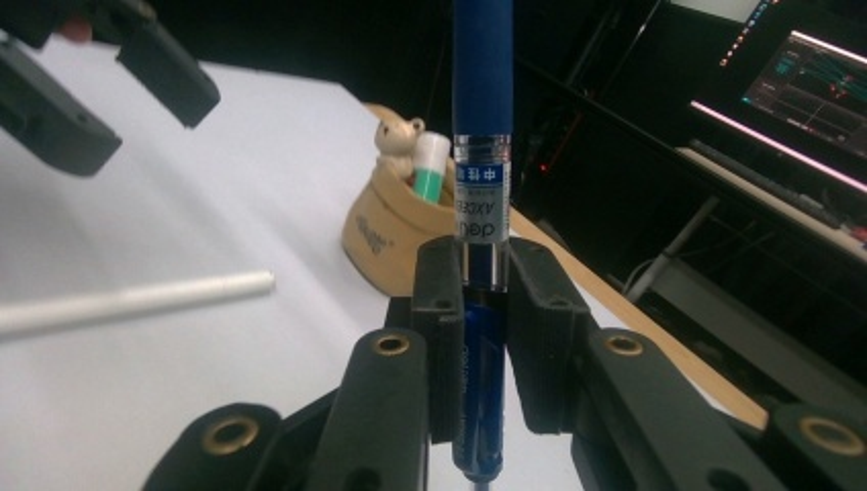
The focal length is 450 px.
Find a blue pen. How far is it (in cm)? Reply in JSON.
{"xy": [485, 29], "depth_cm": 8.3}
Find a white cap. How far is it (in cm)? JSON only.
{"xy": [432, 146], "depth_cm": 29.8}
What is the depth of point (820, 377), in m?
1.386
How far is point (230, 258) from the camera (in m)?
0.269
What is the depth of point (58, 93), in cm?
13.4
